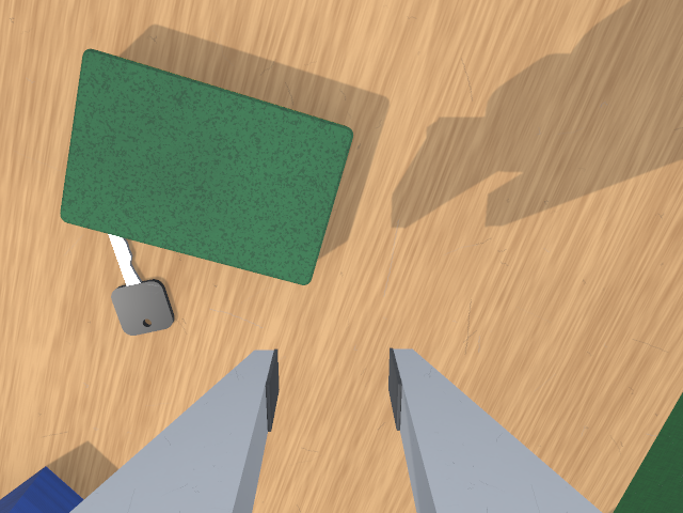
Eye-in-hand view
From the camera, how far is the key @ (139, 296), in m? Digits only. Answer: 0.221
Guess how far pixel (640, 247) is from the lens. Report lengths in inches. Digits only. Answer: 8.9
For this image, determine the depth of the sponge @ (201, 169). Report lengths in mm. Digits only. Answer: 183
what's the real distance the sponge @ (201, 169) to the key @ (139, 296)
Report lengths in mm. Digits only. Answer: 74
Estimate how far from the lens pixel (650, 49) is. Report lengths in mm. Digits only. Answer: 203
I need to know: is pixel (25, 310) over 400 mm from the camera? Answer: no
